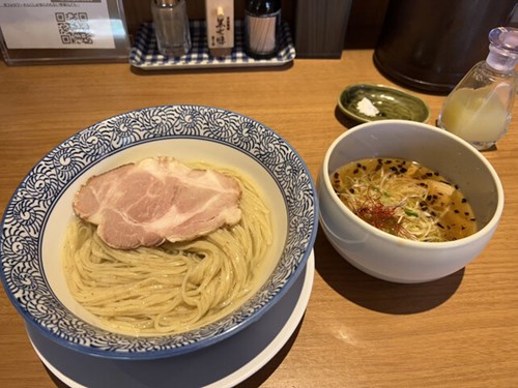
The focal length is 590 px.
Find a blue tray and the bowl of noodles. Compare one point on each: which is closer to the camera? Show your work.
Blue tray: pixel (200, 50), depth ~ 67.1 cm
Bowl of noodles: pixel (408, 201), depth ~ 46.7 cm
Comparison: 46.7 < 67.1
Closer: bowl of noodles
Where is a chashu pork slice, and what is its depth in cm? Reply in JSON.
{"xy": [156, 202], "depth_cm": 46.7}
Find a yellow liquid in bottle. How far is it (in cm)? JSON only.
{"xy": [476, 115], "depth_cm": 53.6}
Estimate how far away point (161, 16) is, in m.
0.63
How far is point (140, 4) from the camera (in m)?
0.68
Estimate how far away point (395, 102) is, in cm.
59.9
